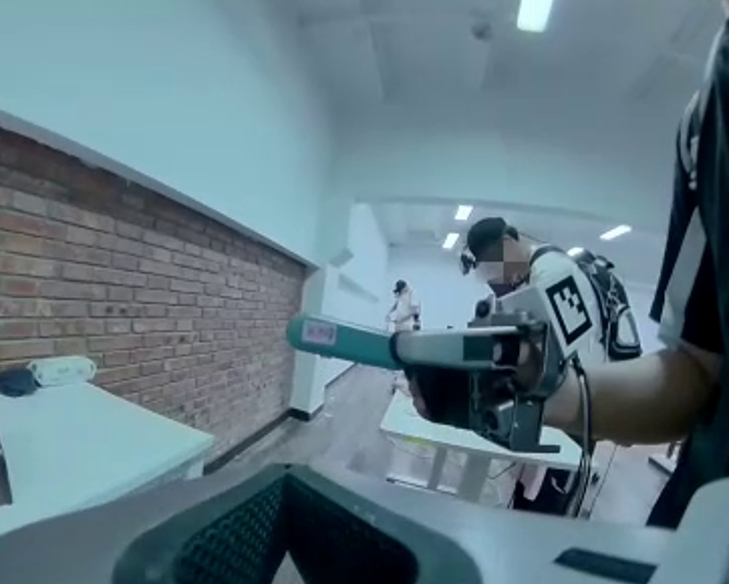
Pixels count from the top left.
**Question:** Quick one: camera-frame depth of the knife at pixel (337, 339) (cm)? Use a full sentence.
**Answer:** Seen from the camera, the knife at pixel (337, 339) lies at a depth of 21.9cm.

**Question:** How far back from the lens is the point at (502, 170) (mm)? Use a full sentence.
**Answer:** The z-distance from the camera to the point at (502, 170) is 2438mm.

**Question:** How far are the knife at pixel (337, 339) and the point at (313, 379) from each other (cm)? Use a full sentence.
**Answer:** In the real scene, the knife at pixel (337, 339) and the point at (313, 379) are separated by 246.1cm, point to point.

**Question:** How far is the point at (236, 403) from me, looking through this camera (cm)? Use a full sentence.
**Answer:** In camera coordinates, the point at (236, 403) has a depth of 163.8cm.

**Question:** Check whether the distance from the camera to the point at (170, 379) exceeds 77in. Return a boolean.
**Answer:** False

